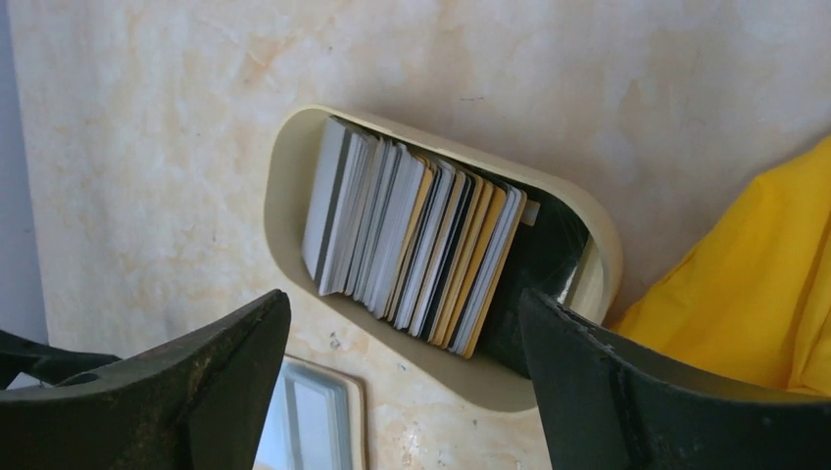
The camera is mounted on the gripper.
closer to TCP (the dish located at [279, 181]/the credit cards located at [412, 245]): The credit cards
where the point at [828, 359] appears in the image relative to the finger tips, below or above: Below
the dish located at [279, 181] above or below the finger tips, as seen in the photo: Above
